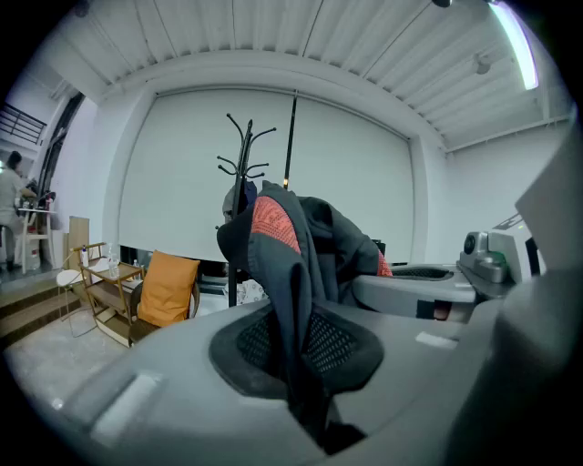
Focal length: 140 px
Input: Tell me how far into the scene the spot at pixel (300, 187) sits, measured from the camera. Report lengths in m. Leave out the unit.
Output: 1.18
Input: How distant is the spot at pixel (164, 222) from the spot at pixel (181, 222)? Report lengths in m. Leave out the unit.
Output: 0.19
Input: Order the spot at pixel (317, 108) and the spot at pixel (215, 117) by distance to the camera: which is closest?
Output: spot at pixel (215, 117)
Input: Where along the depth axis is the spot at pixel (199, 264), counting from the camera? Report lengths in m. Leave out the unit.
Output: 0.87
Input: Distance of the spot at pixel (215, 117) relative to the spot at pixel (303, 193)? Report lengths in m. Leave out the unit.
Output: 1.16
